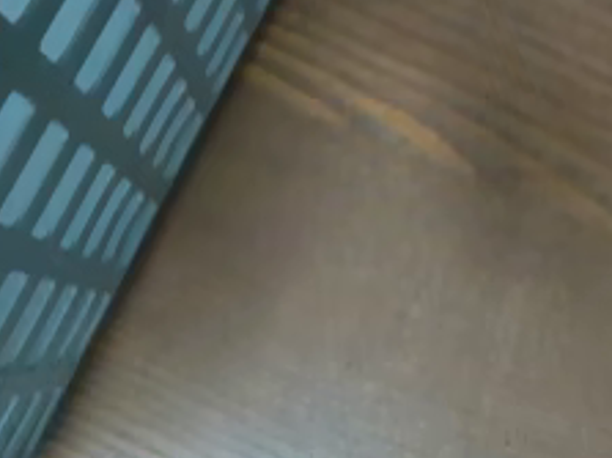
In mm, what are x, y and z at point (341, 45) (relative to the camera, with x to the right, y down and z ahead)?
(17, -79, 390)

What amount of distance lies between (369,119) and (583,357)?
0.445ft

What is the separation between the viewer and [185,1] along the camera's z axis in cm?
29.0

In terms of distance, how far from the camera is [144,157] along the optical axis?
0.328 meters

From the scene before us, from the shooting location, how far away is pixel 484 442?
356mm

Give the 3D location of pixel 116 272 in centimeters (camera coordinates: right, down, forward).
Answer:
(-7.0, 1.7, 36.2)

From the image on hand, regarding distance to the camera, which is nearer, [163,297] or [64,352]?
[64,352]

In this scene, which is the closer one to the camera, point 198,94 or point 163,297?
point 198,94

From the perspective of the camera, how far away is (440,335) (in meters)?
0.365

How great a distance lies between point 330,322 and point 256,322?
0.098 ft

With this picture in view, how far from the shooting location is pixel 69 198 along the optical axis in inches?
11.05

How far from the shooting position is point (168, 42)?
0.296m

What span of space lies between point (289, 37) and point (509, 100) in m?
0.098

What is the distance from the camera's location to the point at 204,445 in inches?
14.49

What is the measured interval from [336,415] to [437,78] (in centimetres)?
14.9

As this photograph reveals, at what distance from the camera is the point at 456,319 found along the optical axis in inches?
14.39

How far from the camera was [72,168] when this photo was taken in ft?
0.894

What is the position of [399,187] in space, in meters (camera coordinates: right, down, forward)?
(0.040, -0.017, 0.377)

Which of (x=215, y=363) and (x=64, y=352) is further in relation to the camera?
(x=215, y=363)

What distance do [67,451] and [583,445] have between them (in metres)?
0.205

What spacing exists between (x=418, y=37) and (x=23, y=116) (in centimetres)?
20.4
